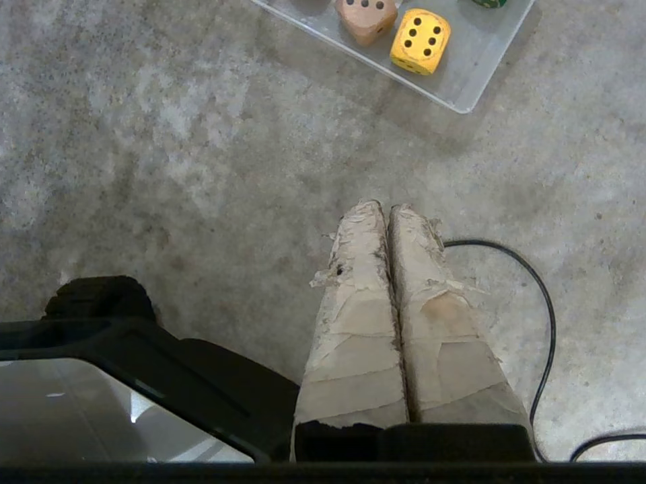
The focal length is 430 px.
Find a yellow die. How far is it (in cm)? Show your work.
Position in the image: (420, 40)
Endpoints: (397, 33), (445, 50)
Apparent size = sqrt((445 - 397)^2 + (50 - 33)^2) = 51 px
Real size: about 5.2 cm
Distance from the camera = focal length * real size / apparent size = 430 * 5.2 / 51 = 43.8 cm
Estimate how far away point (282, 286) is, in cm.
55.3
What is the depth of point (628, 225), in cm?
51.0
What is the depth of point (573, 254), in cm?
52.1
